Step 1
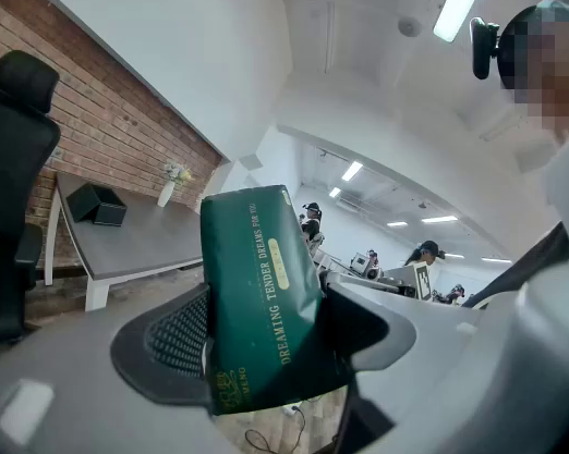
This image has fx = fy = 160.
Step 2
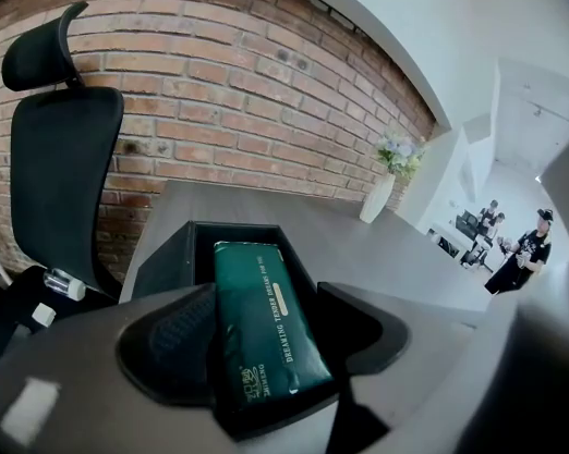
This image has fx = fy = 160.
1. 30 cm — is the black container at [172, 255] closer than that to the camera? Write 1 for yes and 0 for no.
1
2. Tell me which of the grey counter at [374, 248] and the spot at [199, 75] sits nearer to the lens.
spot at [199, 75]
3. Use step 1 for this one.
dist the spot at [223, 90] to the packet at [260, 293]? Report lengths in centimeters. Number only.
150
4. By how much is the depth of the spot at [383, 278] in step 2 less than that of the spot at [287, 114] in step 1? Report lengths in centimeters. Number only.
133
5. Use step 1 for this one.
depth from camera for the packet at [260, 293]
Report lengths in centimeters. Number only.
10
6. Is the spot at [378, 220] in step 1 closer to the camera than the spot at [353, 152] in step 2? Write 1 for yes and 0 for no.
0
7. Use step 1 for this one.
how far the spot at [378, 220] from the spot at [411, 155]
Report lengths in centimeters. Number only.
481
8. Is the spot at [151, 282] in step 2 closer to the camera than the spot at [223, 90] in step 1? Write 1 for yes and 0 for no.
1
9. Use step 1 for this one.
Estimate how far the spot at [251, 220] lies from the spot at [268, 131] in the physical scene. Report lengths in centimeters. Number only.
190
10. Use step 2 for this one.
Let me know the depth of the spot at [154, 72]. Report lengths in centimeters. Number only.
23
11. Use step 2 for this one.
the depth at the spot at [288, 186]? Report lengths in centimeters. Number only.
61
